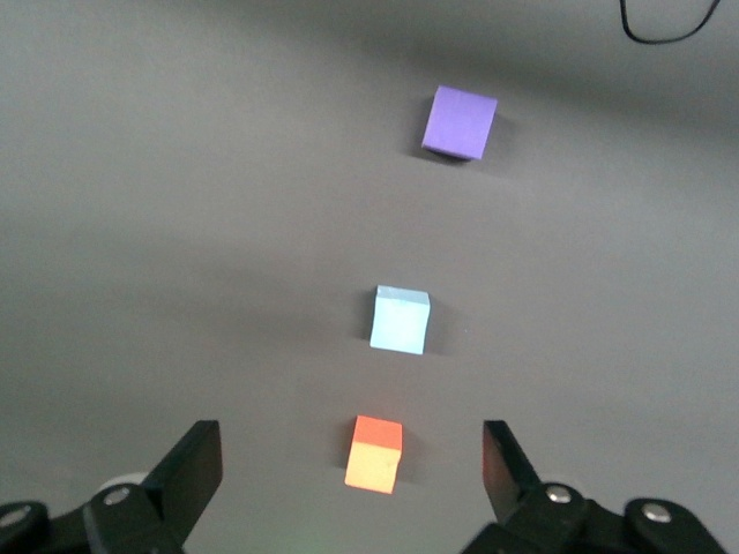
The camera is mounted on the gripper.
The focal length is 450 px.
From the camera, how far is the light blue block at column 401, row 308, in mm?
502 mm, roughly.
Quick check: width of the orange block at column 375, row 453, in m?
Around 0.060 m across.
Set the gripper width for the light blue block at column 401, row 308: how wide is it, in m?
It's about 0.060 m across.
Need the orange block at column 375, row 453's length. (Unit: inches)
It's about 3.3 in long.
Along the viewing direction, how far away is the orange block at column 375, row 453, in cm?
54.9 cm, roughly.
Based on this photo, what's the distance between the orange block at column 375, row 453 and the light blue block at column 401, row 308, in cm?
approx 18.9 cm
